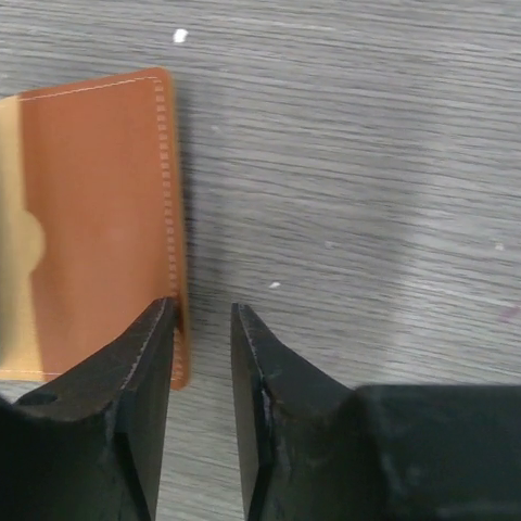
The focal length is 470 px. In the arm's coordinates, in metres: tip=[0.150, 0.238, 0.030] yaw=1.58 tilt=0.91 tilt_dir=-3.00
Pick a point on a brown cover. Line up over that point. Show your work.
Brown cover: at (88, 189)
Going straight down, the gripper lands at: (209, 309)
Gap right in the picture ≈ -0.040 m
Gap up in the picture ≈ 0.042 m
Picture right, in the arm's axes = (cos(yaw), sin(yaw)) = (cos(1.58), sin(1.58)) = (-0.009, 1.000)
Picture up, in the arm's axes = (-sin(yaw), cos(yaw)) = (-1.000, -0.009)
Move = gap right * picture right + gap up * picture up = -0.040 * (-0.009, 1.000) + 0.042 * (-1.000, -0.009) = (-0.042, -0.040) m
Target = tip + move = (0.150, 0.238) + (-0.042, -0.040) = (0.108, 0.198) m
Length of the move = sqrt((-0.042)^2 + (-0.040)^2) = 0.058 m
Lined up already (within 0.02 m)? 0.058 >= 0.02, so no
